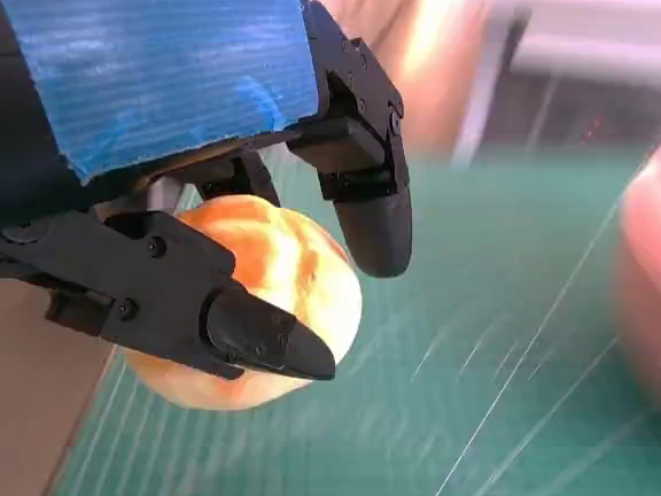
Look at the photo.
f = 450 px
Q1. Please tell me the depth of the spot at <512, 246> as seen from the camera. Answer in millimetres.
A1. 349 millimetres

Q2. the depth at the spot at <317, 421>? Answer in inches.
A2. 9.2 inches

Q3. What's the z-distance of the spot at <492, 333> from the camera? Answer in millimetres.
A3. 284 millimetres

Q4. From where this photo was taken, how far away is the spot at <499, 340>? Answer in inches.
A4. 11.0 inches

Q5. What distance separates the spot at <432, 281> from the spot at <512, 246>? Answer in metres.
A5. 0.081 metres

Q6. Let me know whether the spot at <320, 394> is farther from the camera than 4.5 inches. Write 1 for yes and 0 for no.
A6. 1

